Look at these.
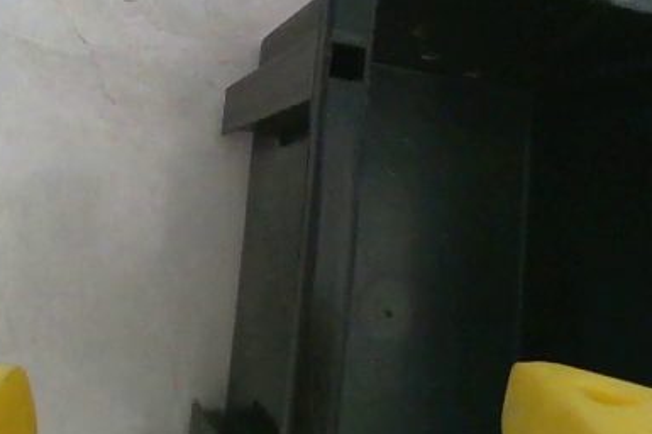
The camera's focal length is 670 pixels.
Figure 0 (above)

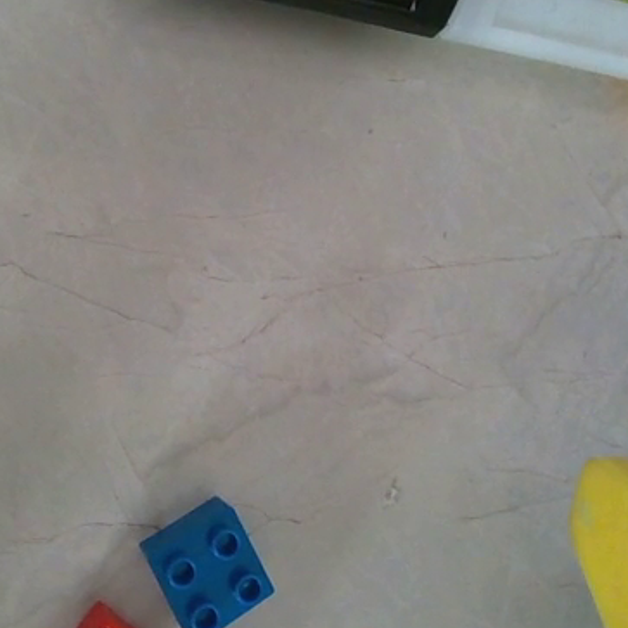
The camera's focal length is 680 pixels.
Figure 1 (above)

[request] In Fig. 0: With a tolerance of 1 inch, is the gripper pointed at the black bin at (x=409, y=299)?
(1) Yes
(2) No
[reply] (2) No
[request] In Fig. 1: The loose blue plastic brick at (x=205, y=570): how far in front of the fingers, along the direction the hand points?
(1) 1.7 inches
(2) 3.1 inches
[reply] (2) 3.1 inches
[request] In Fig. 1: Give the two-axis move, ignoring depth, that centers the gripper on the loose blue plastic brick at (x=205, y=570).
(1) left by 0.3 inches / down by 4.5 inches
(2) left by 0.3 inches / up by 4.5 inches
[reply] (1) left by 0.3 inches / down by 4.5 inches
